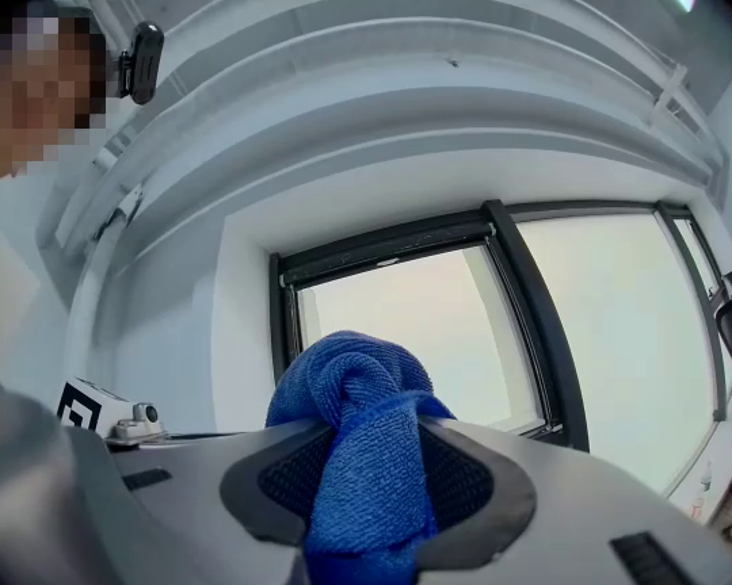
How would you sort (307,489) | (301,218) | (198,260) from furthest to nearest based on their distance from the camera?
(301,218), (198,260), (307,489)

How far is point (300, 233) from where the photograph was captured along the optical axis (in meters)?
0.75

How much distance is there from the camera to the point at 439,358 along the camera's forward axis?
2.192 feet

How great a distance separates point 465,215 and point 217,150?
96.5 cm

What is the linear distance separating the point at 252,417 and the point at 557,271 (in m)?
1.21

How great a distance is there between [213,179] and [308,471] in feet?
3.19

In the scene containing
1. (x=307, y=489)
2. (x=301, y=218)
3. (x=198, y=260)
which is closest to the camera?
(x=307, y=489)

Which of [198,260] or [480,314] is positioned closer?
[198,260]

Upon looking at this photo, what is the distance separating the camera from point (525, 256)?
24.34 inches

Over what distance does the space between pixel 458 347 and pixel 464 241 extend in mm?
395

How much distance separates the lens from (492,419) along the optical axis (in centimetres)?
55.1

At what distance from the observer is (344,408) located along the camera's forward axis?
85 millimetres

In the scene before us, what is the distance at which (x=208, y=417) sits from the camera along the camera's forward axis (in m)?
0.35

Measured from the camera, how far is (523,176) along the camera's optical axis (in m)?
0.61

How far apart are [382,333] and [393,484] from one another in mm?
681

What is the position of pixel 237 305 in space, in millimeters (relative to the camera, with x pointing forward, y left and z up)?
(558, 380, -32)

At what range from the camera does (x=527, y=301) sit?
0.58m

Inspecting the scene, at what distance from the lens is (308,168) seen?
590mm

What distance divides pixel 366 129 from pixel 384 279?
561 millimetres

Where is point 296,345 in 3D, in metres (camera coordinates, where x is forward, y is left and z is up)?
(0.690, 0.248, -0.186)

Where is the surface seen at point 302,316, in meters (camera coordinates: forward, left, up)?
(0.801, 0.253, -0.093)

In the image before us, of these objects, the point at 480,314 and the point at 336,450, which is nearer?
the point at 336,450
